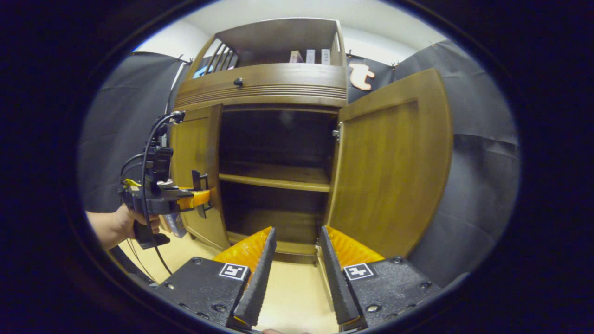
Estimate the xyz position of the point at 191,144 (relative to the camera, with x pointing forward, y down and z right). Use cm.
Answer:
(33.2, -8.1, -29.6)

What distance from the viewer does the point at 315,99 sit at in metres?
0.314

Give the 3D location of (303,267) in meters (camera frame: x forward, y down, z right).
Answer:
(0.485, 0.447, 0.021)

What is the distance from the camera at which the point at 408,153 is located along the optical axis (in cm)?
11.5

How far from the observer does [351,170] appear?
0.875 feet

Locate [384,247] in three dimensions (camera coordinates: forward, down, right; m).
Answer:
(0.129, 0.101, 0.101)

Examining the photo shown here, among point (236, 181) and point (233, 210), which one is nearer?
point (236, 181)

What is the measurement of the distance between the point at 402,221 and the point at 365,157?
0.407 ft

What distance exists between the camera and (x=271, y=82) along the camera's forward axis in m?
0.314

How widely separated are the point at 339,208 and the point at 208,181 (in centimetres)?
32.4

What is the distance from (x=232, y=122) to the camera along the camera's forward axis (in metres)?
0.641

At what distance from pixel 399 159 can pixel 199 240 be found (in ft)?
2.618

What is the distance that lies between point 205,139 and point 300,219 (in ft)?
1.932

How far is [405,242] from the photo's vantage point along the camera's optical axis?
3.87 inches

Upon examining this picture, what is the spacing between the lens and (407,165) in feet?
0.380

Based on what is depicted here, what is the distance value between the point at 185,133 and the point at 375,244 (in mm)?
525

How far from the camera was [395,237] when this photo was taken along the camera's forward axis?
117 mm

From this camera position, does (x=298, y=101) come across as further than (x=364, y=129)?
Yes

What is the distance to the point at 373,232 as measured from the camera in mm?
162

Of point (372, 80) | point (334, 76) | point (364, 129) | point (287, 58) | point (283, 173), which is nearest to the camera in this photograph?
point (364, 129)

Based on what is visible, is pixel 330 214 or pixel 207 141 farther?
pixel 330 214

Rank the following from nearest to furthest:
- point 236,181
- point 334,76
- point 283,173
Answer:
point 334,76, point 236,181, point 283,173
